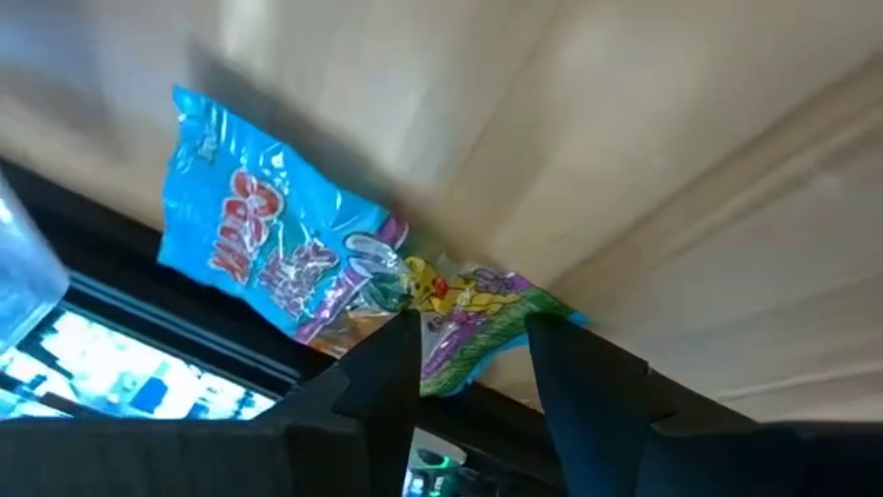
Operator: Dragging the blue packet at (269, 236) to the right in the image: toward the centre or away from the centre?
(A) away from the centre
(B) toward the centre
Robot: B
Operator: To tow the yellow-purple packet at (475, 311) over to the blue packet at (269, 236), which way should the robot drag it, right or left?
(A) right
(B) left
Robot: B
